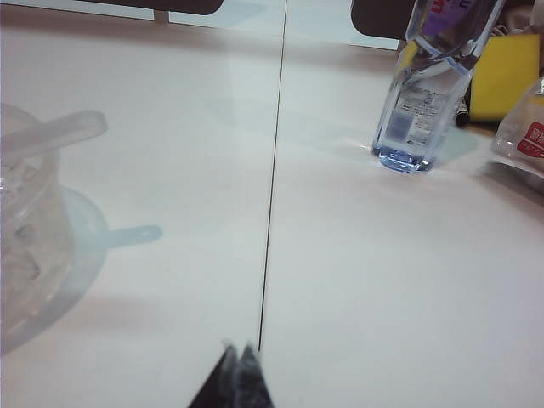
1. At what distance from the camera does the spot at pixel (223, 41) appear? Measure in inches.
Maybe 23.5 inches.
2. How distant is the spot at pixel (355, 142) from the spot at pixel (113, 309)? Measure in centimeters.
I'd say 28.1 centimeters.
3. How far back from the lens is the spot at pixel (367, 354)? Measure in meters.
That's 0.221 meters.
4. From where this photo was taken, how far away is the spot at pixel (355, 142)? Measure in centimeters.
40.4 centimeters from the camera.
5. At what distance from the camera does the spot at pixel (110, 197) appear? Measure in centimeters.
The camera is 30.1 centimeters from the spot at pixel (110, 197).
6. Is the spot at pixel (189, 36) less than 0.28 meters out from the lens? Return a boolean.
False
